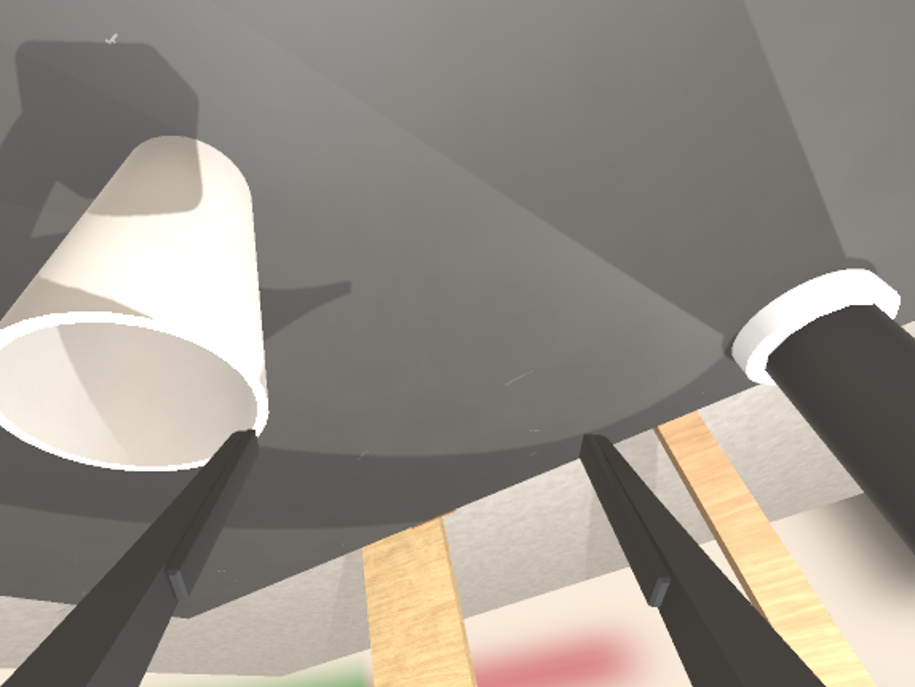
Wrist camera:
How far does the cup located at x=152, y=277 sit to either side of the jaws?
left: 0.064m

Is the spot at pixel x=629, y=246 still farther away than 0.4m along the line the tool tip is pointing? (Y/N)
N

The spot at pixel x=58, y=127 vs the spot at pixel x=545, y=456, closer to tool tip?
the spot at pixel x=58, y=127

